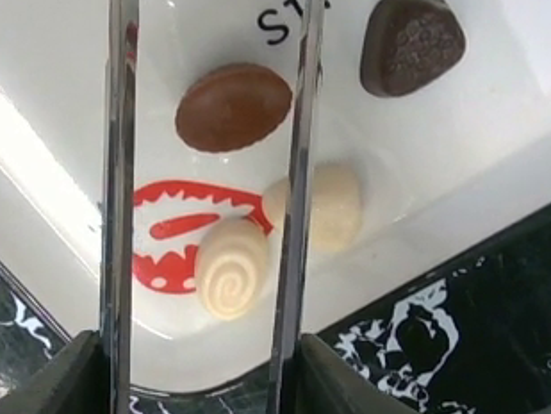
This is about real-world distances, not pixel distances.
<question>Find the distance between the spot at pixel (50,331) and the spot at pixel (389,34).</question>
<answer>~0.170 meters</answer>
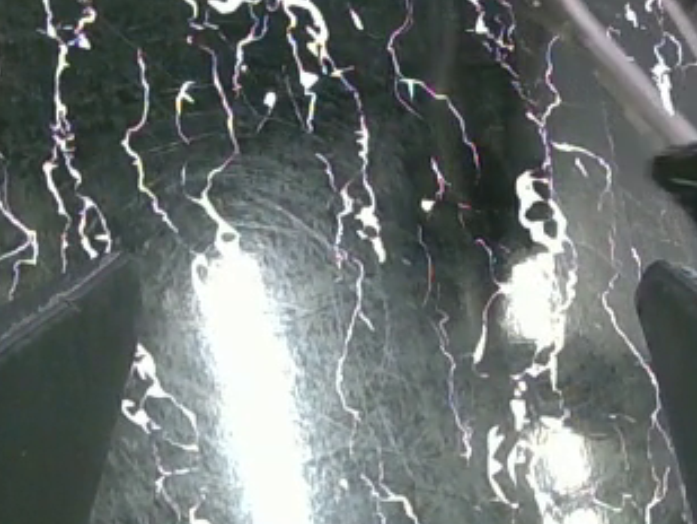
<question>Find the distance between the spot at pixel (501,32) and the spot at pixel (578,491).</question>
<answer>~0.234 meters</answer>
